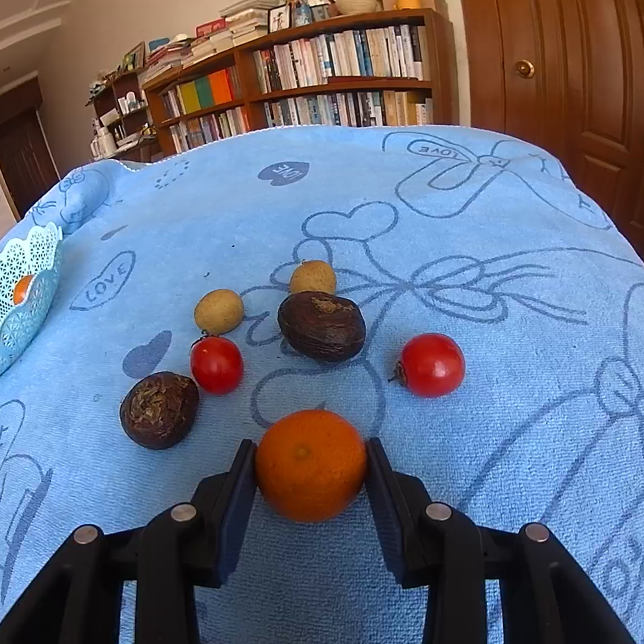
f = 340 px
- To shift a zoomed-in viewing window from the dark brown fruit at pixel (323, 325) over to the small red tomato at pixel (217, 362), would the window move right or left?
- left
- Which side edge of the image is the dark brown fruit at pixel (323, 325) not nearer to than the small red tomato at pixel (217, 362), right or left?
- left
